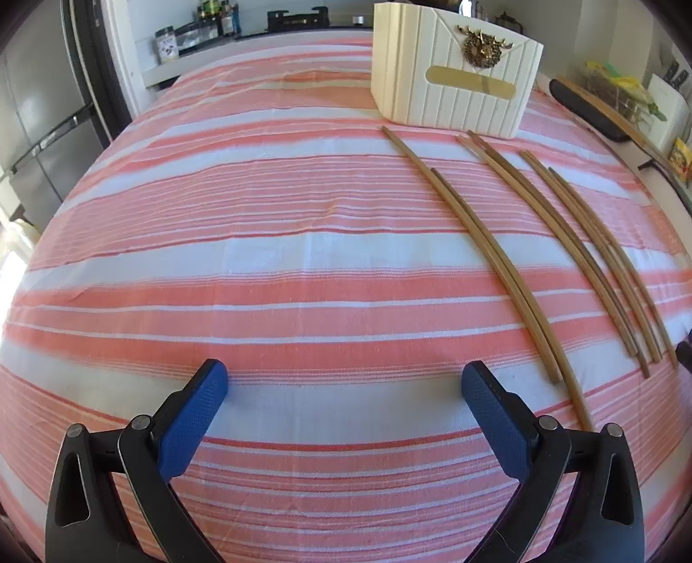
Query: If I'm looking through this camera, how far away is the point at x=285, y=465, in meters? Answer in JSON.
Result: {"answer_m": 0.088}
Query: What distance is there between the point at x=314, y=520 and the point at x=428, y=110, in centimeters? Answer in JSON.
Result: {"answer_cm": 30.4}
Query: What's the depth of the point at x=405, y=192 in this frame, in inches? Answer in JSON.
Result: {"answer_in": 6.9}
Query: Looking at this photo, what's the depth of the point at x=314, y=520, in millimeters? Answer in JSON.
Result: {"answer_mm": 75}
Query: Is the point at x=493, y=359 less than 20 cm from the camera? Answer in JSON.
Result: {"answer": true}
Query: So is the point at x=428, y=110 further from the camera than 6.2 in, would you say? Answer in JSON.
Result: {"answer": true}
